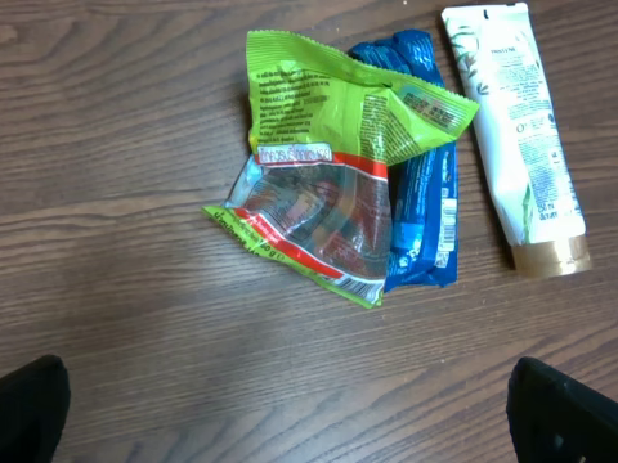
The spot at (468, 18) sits 32.4 centimeters from the camera.
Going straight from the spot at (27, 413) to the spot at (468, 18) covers 36.1 centimeters.
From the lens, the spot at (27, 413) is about 7.7 centimeters away.
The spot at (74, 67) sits 26.8 centimeters from the camera.
